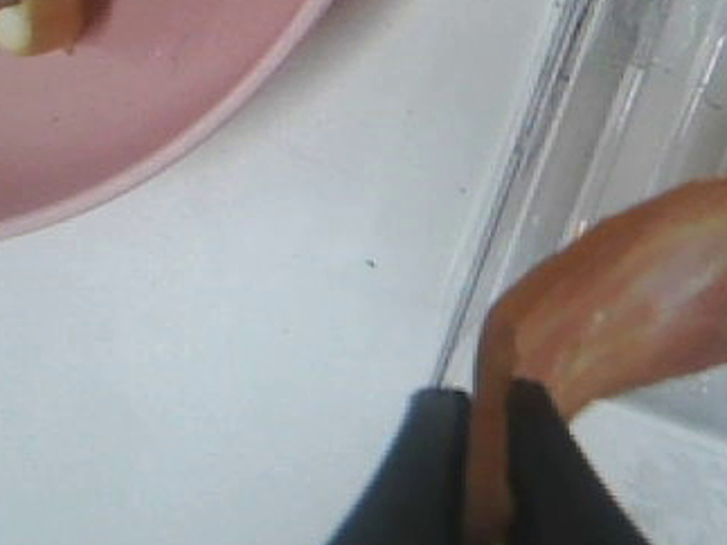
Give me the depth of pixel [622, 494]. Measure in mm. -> 225
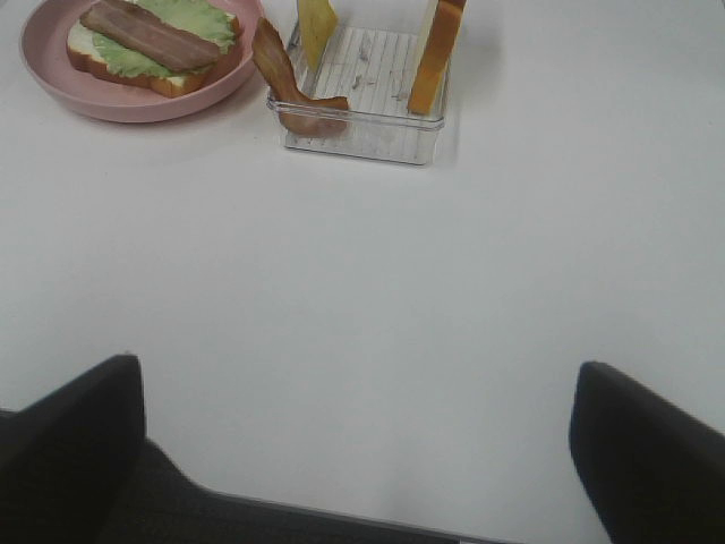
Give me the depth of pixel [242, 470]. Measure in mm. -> 314
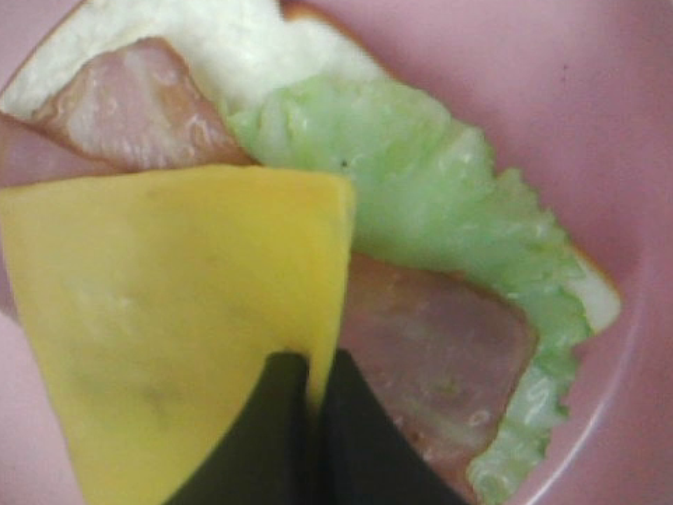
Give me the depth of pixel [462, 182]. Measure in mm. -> 145
